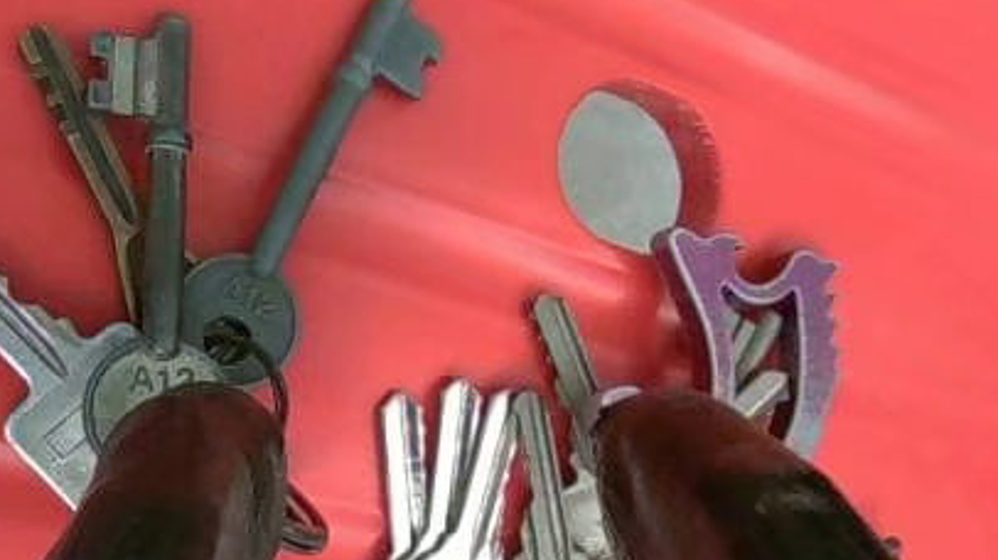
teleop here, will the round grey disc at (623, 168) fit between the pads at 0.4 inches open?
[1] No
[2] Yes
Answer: 1
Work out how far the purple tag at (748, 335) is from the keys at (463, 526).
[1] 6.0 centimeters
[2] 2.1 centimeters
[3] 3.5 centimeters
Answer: 1
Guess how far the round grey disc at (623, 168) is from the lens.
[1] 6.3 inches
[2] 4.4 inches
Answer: 1
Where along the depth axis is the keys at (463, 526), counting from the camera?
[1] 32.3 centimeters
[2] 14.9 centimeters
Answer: 2
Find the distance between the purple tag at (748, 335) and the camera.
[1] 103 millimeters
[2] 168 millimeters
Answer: 2
